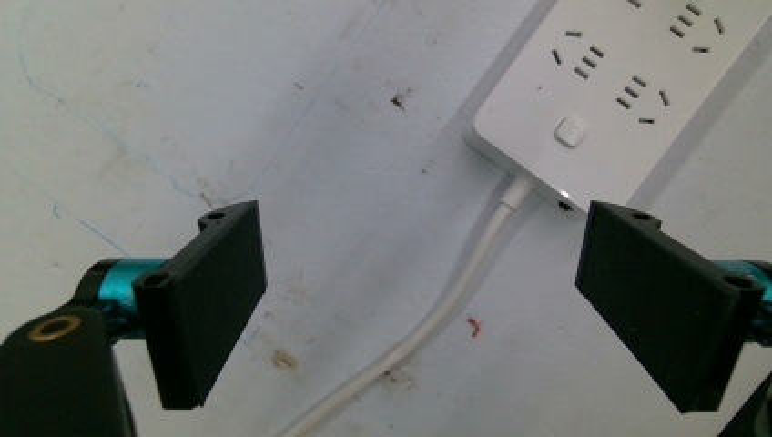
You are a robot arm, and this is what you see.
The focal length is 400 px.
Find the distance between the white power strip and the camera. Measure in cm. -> 19.2 cm.
